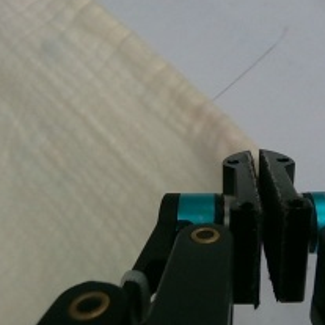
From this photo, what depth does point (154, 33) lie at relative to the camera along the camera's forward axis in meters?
0.22

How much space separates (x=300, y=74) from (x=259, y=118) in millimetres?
40

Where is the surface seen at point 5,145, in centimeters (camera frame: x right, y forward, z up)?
(-8.1, 19.6, 0.9)

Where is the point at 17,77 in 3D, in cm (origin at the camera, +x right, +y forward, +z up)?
(-8.4, 21.8, 5.0)

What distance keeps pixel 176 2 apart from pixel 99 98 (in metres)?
0.09

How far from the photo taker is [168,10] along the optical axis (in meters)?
0.23

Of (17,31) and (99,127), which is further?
(17,31)

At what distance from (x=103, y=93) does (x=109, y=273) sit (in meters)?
0.10

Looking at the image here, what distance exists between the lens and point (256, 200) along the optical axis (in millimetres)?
80

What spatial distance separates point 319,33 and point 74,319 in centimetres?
21.2

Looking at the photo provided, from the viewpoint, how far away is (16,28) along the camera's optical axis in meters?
0.24

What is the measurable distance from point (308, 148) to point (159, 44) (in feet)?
0.37

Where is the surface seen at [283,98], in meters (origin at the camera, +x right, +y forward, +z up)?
(0.067, 0.183, 0.036)

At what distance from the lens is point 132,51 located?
8.43 inches

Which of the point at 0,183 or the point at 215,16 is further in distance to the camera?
the point at 215,16

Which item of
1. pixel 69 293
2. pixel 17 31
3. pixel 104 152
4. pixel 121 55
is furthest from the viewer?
pixel 17 31

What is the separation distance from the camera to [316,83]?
7.25 inches

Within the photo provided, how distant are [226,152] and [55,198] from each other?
0.09 meters

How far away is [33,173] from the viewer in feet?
0.61

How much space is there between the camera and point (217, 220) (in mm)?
81

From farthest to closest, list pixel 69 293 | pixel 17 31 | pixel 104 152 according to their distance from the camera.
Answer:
pixel 17 31 > pixel 104 152 > pixel 69 293

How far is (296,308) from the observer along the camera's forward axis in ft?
0.44

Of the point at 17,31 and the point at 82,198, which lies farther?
the point at 17,31
